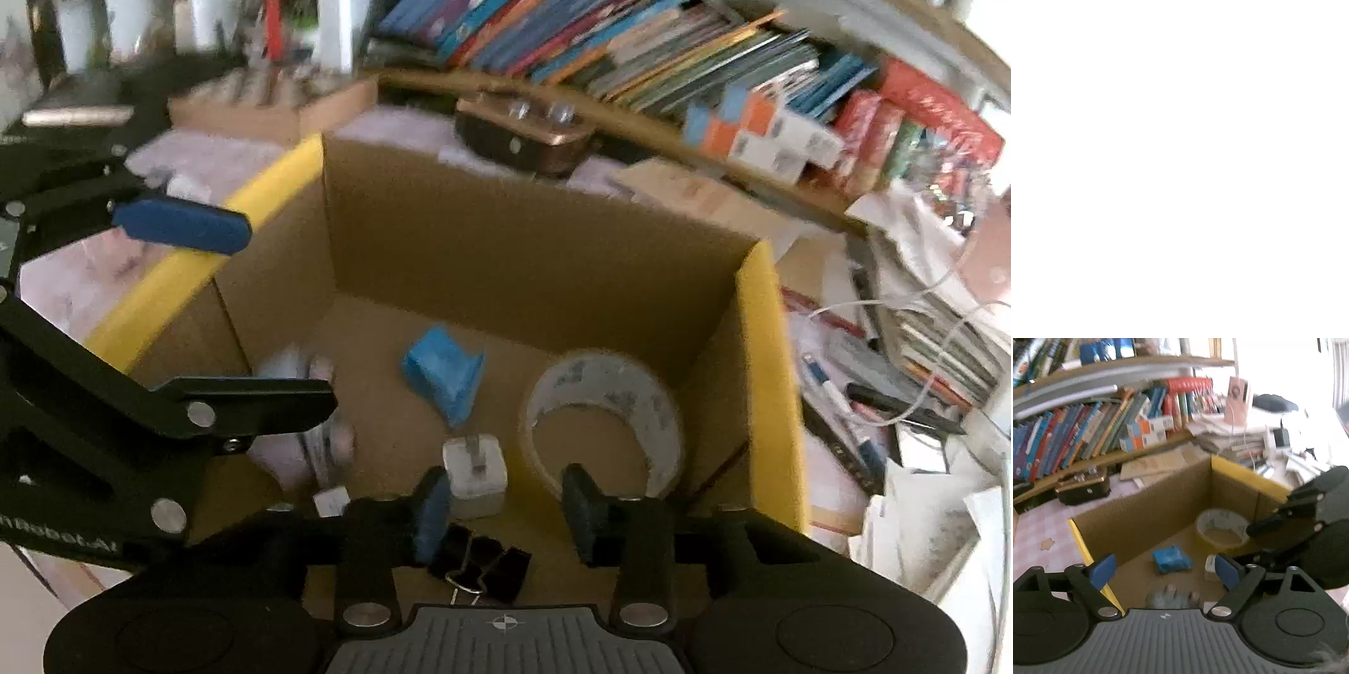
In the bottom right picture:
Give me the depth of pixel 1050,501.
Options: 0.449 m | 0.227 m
0.449 m
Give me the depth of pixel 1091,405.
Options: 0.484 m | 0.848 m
0.484 m
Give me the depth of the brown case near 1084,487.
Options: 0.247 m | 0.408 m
0.408 m
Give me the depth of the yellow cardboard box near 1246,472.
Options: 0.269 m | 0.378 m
0.269 m
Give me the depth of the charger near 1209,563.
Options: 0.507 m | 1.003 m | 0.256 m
0.256 m
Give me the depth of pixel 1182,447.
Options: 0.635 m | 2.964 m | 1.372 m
0.635 m
